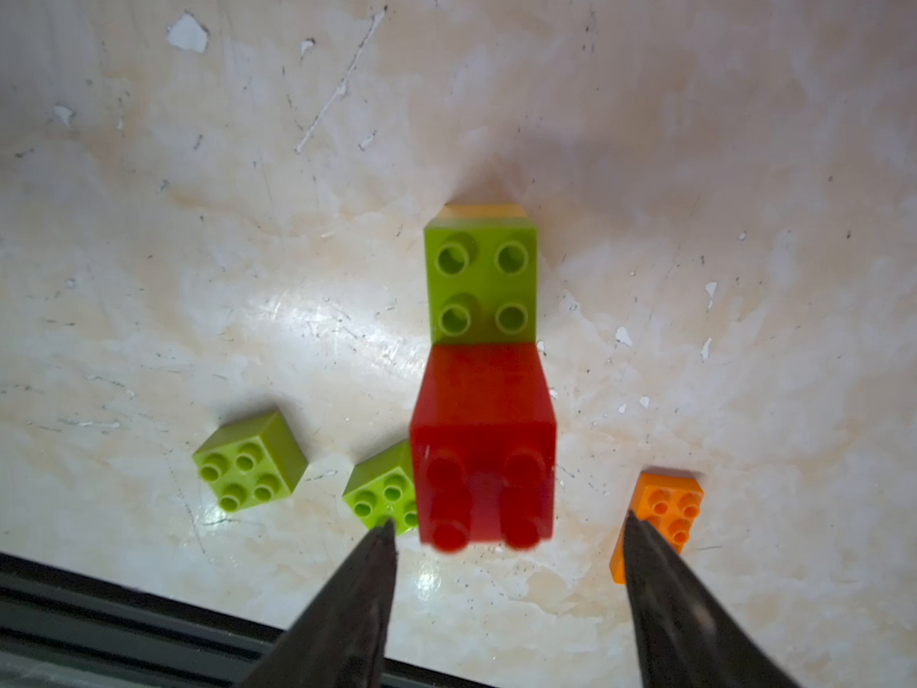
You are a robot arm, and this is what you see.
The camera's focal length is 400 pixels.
Query: If things can only be pushed rightward in the camera's view, which of the small green brick at 249,459 or the green top brick at 480,240 should be pushed to widen the gap between them?
Result: the green top brick
Query: In a horizontally mirrored copy of this shot, the small green brick at 249,459 sits on which side of the green top brick at 480,240, right or left?
Result: right
Query: Using the usual image convention with the origin at the top-left corner, which has a smaller row index: the green top brick at 480,240 or the small green brick at 249,459?
Result: the green top brick
